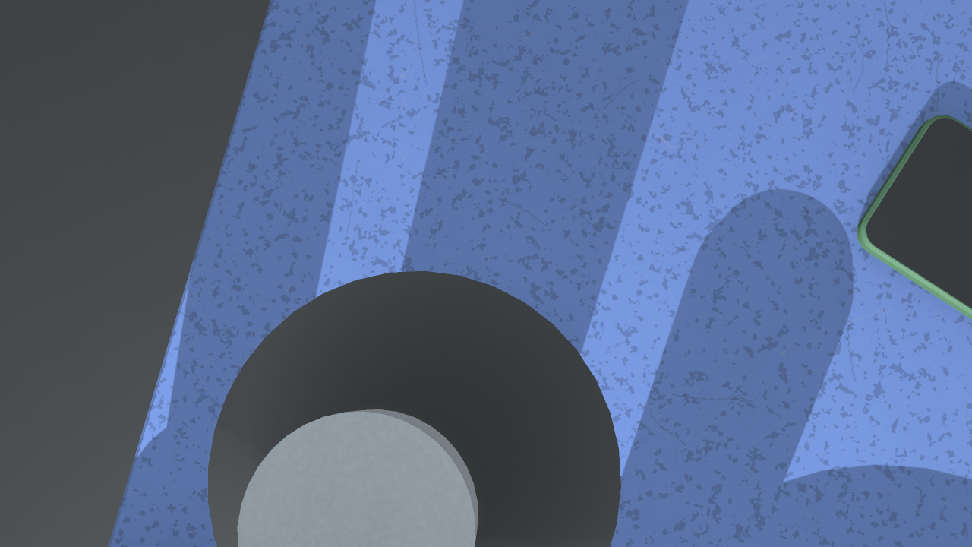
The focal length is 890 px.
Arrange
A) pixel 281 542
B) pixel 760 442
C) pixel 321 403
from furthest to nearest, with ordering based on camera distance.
pixel 760 442 > pixel 321 403 > pixel 281 542

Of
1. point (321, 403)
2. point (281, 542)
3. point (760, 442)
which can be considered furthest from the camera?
point (760, 442)

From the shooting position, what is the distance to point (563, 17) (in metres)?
0.447

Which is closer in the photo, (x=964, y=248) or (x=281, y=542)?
(x=281, y=542)

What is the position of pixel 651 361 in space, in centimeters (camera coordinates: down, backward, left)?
(4.2, -42.4, -7.8)

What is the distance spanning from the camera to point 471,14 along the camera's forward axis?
17.64 inches

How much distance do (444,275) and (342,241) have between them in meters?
0.247

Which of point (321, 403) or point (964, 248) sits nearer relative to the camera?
point (321, 403)

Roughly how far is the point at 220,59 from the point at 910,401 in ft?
3.320

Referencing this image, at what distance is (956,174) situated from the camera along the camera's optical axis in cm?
42.6

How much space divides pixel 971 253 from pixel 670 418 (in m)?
0.162

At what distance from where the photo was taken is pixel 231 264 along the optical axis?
0.432 m

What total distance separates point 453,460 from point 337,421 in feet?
0.051

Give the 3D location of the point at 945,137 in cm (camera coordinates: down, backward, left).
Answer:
(-6.5, -42.8, -22.0)

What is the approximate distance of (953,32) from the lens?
0.444 metres

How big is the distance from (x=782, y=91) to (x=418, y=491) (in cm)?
38.1

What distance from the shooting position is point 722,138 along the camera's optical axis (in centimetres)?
43.8

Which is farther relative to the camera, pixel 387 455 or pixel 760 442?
pixel 760 442

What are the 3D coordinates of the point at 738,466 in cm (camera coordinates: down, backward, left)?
(9.0, -41.7, -11.8)

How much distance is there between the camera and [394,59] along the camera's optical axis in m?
0.445

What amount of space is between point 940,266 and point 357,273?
27.6cm

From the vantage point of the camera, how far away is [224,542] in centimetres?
18.0

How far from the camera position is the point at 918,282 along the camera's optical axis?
423 millimetres
